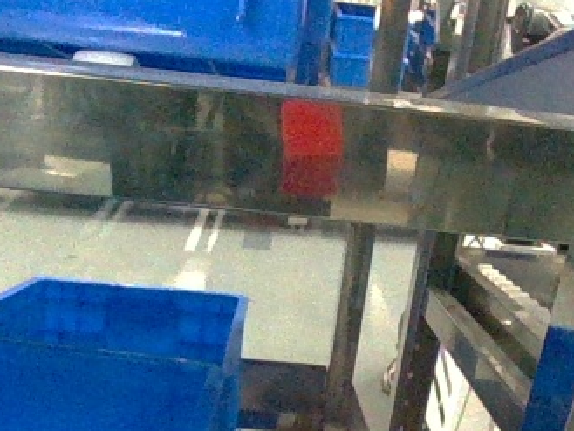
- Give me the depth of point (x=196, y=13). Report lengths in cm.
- 26.7 cm
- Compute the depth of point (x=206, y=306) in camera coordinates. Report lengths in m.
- 1.088 m
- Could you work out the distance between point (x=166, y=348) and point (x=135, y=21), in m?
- 0.866 m
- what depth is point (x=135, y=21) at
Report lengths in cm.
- 26.7 cm
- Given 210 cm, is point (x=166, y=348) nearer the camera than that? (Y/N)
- Y
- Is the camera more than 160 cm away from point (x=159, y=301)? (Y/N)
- N
